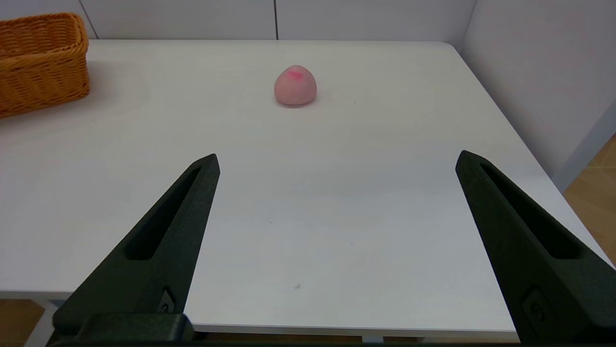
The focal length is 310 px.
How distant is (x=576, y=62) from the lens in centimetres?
36.9

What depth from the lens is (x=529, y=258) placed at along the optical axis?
3.13 inches

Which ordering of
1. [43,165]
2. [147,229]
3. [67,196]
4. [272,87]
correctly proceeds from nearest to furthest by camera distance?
[147,229], [67,196], [43,165], [272,87]

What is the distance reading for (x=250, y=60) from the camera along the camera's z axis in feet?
1.979

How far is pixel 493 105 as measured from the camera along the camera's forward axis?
18.75 inches

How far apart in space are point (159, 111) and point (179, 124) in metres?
0.056

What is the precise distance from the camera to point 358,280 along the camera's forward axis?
0.269 meters

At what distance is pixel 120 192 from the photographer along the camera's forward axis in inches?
13.77

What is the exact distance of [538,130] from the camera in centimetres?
42.4

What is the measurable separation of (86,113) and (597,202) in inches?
62.52

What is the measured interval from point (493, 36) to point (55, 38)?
0.789 meters

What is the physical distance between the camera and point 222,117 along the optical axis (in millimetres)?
459

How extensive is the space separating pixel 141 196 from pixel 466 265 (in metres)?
0.340

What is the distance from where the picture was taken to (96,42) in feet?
2.210

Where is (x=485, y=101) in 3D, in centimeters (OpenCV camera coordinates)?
(27.6, -11.5, 48.3)

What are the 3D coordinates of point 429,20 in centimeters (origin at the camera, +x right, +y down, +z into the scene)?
(24.6, -31.5, 62.6)

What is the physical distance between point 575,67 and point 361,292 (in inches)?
14.66

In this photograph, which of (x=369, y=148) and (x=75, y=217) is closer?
(x=75, y=217)

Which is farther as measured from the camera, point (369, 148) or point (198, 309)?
point (369, 148)

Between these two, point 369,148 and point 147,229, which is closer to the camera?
point 147,229

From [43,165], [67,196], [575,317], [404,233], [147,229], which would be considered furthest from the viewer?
[43,165]

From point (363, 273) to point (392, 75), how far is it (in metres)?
0.395

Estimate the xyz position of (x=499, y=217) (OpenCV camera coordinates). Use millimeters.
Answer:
(58, 13, 93)
